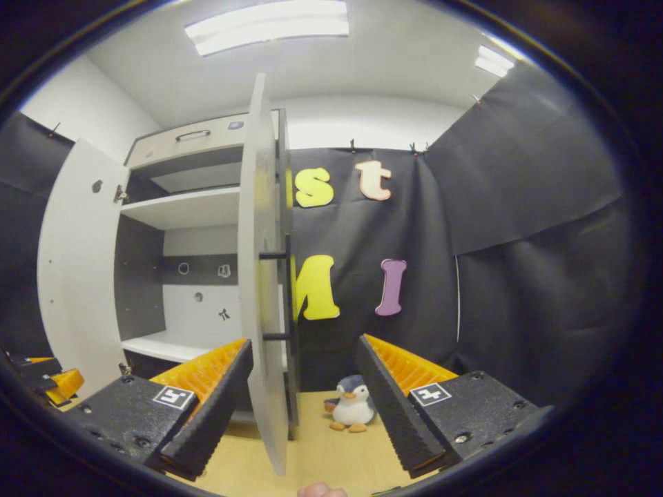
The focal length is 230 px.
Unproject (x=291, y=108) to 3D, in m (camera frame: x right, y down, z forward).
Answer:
(-0.233, -1.134, 1.252)

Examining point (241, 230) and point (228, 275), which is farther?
point (228, 275)

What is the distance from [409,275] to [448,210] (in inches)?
16.45

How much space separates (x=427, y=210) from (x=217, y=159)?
0.929m

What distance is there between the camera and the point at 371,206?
38.62 inches

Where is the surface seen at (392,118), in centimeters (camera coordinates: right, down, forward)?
(48.4, -105.9, 130.2)

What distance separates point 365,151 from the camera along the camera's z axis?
3.592ft

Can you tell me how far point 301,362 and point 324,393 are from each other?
0.224m

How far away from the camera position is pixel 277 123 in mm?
498

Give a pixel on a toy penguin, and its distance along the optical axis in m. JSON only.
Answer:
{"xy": [353, 407], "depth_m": 0.508}

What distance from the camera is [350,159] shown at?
1068mm

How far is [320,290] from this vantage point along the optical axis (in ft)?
2.918

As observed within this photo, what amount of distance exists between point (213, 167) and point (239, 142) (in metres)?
0.151

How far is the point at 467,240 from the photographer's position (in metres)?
0.866

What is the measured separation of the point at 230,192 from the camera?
1.466 feet

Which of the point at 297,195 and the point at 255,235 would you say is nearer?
the point at 255,235

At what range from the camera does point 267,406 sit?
16.9 centimetres

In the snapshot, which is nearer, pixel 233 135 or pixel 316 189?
pixel 233 135
